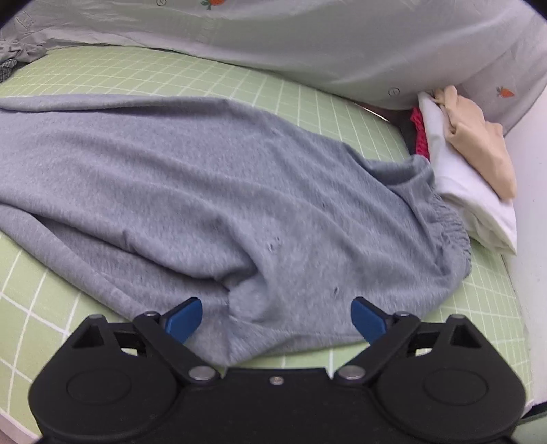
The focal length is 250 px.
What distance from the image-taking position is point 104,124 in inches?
8.75

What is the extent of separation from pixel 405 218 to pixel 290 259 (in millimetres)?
164

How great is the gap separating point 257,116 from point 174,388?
306 mm

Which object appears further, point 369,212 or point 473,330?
point 369,212

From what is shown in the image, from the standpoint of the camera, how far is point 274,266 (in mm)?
171

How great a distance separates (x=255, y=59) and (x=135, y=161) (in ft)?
1.294

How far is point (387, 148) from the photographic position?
438 mm

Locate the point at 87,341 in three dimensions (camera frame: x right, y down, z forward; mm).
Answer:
(-66, 37, 64)

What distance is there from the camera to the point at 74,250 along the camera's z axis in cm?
14.4

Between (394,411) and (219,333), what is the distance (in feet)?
0.416

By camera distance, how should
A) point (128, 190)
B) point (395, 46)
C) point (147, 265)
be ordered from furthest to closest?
point (395, 46) → point (128, 190) → point (147, 265)

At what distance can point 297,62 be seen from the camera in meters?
0.442

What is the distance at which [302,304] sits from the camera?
0.567 ft

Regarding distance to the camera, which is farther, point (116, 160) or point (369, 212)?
point (369, 212)

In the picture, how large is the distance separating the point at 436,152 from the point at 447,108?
0.108 meters

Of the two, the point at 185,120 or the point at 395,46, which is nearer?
the point at 185,120

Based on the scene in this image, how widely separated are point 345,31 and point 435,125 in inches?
9.93

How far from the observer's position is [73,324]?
119mm

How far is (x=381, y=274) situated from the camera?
217 millimetres

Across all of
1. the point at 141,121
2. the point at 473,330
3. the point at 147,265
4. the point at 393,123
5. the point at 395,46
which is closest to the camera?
the point at 473,330

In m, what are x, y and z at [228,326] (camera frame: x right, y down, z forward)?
(-0.030, 0.054, 0.145)

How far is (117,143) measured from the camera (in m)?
0.207

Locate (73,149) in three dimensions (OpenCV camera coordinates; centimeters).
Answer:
(-21.5, -9.1, 18.9)
